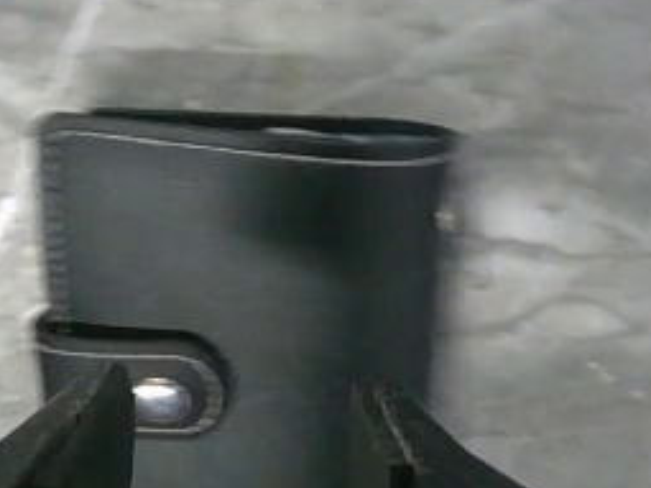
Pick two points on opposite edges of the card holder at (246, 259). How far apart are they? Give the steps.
Real span ~ 7.7 cm
Edge pixels: (37, 348), (429, 371)
Span in pixels = sqrt((429 - 37)**2 + (371 - 348)**2) = 393 px
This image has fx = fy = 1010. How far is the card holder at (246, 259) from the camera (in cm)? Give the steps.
Depth = focal length * real span / span in pixels = 1010 * 7.7 / 393 = 19.8 cm
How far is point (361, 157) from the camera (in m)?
0.177
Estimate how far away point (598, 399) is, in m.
0.209
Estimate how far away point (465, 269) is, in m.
0.201
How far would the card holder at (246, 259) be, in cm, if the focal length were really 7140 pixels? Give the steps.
Depth = focal length * real span / span in pixels = 7140 * 7.7 / 393 = 139.9 cm
